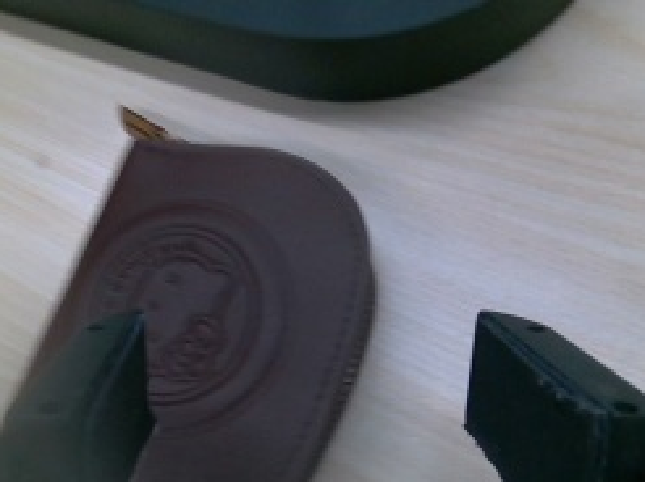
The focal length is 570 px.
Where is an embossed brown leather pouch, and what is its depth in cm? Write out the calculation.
Location: (226, 247)
Edge pixels: (70, 287), (343, 409)
Apparent size = √((343 − 70)² + (409 − 287)²) = 299 px
Real size ≈ 8.2 cm
Distance from the camera = focal length × real size ÷ apparent size = 570 × 8.2 ÷ 299 = 15.6 cm
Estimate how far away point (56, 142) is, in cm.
20.8
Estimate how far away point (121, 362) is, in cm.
8.6
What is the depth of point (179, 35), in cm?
18.0
